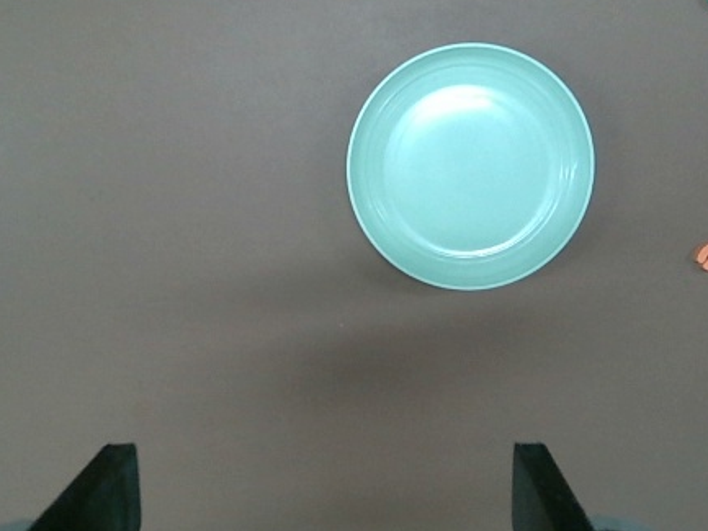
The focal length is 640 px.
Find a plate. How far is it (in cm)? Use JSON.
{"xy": [470, 146], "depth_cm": 52.3}
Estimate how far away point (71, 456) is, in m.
0.58
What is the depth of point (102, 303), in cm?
55.8
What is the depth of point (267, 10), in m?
0.52
